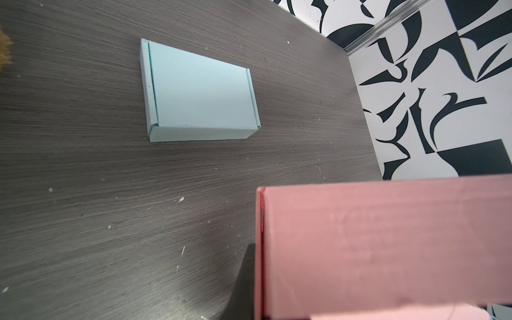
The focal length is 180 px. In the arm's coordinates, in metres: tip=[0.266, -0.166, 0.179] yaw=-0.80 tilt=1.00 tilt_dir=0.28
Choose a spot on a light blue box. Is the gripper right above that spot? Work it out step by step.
Light blue box: at (200, 100)
Going straight down, the gripper lands at: (260, 256)
Gap right in the image ≈ -0.009 m
Gap up in the image ≈ 0.158 m
Image right, in the arm's axes = (cos(yaw), sin(yaw)) = (cos(-0.80), sin(-0.80)) = (0.697, -0.717)
Image up, in the arm's axes = (-sin(yaw), cos(yaw)) = (0.717, 0.697)
Move = gap right × image right + gap up × image up = -0.009 × (0.697, -0.717) + 0.158 × (0.717, 0.697) = (0.107, 0.117) m
Goal = tip + move = (0.266, -0.166) + (0.107, 0.117) = (0.373, -0.049) m
Length of the move = √(0.107² + 0.117²) = 0.159 m
Lined up (within 0.02 m)? 0.159 ≥ 0.02, so no
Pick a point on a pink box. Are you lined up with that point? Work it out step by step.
Pink box: at (360, 247)
Going straight down, the gripper lands at: (260, 256)
Gap right in the image ≈ 0.002 m
Gap up in the image ≈ 0.006 m
Image right, in the arm's axes = (cos(yaw), sin(yaw)) = (cos(-0.80), sin(-0.80)) = (0.697, -0.717)
Image up, in the arm's axes = (-sin(yaw), cos(yaw)) = (0.717, 0.697)
Move = gap right × image right + gap up × image up = 0.002 × (0.697, -0.717) + 0.006 × (0.717, 0.697) = (0.006, 0.003) m
Goal = tip + move = (0.266, -0.166) + (0.006, 0.003) = (0.272, -0.163) m
Length of the move = √(0.006² + 0.003²) = 0.007 m
Lined up (within 0.02 m)? 0.007 < 0.02, so yes
